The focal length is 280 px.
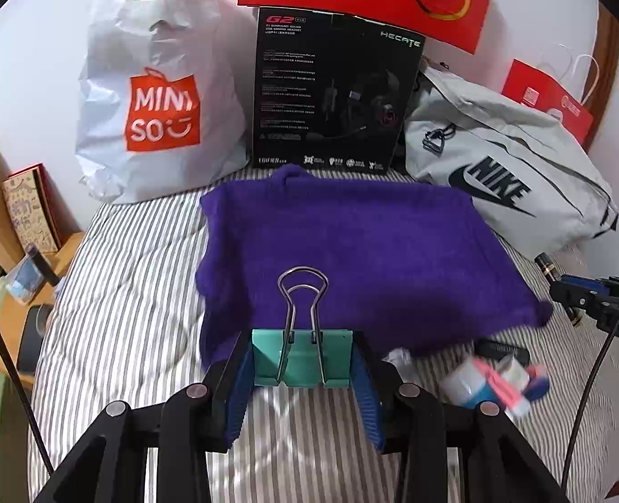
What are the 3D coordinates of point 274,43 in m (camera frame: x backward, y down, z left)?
(-0.256, -0.245, 0.038)

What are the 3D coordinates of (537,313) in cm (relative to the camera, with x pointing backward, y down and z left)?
(-22.9, 6.4, -25.9)

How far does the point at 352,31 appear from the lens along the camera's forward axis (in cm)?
25.1

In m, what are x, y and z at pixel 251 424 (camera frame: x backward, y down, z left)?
(-0.173, 0.127, 0.042)

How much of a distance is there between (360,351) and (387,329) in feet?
0.495

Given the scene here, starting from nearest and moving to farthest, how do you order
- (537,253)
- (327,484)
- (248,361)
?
(248,361) < (327,484) < (537,253)

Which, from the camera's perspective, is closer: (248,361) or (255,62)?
(248,361)

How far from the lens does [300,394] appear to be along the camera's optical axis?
0.635ft

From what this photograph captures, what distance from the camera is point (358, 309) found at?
24.6 cm

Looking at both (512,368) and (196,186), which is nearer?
(512,368)

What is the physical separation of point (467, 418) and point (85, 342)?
29.1cm

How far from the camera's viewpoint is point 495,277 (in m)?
0.289

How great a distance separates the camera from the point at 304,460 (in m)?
0.158

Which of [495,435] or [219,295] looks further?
[219,295]

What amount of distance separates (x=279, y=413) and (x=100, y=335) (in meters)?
0.181

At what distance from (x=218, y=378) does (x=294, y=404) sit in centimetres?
13.4

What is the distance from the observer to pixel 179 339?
21.2 cm

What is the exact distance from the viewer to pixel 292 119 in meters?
0.339

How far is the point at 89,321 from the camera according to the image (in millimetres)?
203

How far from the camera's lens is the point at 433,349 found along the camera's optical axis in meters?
0.226

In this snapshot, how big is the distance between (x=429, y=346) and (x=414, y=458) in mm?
201

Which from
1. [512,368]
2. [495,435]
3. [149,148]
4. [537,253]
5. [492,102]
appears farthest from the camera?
[537,253]

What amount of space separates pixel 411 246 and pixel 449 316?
0.095 m
